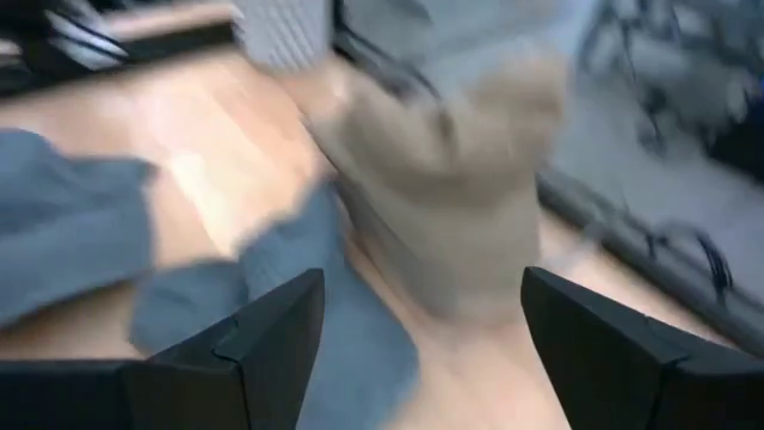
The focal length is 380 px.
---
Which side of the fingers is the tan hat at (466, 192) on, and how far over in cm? right by 4.7 centimeters
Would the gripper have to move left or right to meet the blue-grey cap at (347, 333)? left
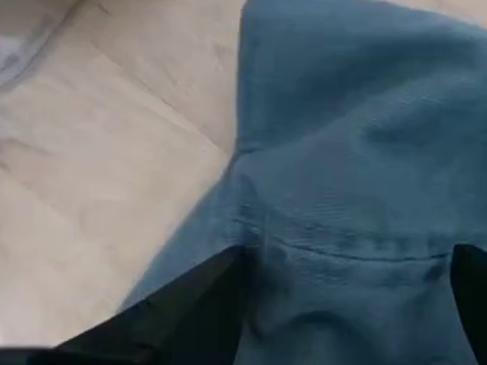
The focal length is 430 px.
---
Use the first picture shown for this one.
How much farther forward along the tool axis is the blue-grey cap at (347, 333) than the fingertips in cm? 12.3 centimeters
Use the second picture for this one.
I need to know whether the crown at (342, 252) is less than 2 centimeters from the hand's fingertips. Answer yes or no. yes
